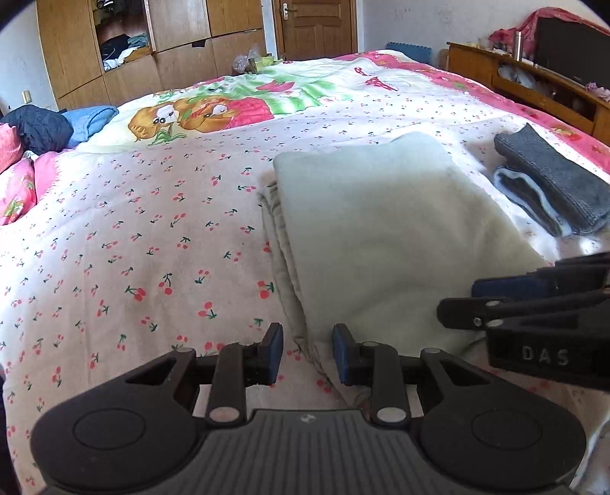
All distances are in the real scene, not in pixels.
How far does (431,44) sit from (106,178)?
2.45 metres

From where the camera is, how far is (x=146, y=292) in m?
0.19

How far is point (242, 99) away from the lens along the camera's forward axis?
52.6 cm

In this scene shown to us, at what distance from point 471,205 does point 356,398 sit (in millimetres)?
183

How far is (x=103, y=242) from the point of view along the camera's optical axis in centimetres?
23.6

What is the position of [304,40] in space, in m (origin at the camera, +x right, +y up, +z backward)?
(-0.034, 2.163, -2.131)

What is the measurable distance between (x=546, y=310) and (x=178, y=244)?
25.7 cm

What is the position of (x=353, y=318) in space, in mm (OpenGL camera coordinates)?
(26, -31, -157)

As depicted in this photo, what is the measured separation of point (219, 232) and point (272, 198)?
5.5cm

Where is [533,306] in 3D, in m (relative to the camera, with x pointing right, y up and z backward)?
(0.098, -0.019, -0.093)

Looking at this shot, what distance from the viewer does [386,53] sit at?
3.624 feet

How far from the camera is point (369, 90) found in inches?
21.83

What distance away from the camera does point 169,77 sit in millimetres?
1537

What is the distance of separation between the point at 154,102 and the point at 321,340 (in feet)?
3.32

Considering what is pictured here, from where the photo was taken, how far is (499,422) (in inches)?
1.88

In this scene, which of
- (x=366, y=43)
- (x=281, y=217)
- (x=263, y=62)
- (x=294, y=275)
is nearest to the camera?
(x=294, y=275)

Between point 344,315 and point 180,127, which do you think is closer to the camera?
point 344,315

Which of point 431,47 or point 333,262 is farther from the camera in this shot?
point 431,47

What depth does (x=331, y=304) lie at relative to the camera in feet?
0.53

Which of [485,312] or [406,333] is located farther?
[406,333]

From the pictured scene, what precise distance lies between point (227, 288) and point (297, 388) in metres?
0.09

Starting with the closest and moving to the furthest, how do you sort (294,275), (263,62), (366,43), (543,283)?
(543,283), (294,275), (263,62), (366,43)

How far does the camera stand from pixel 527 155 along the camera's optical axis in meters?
0.26
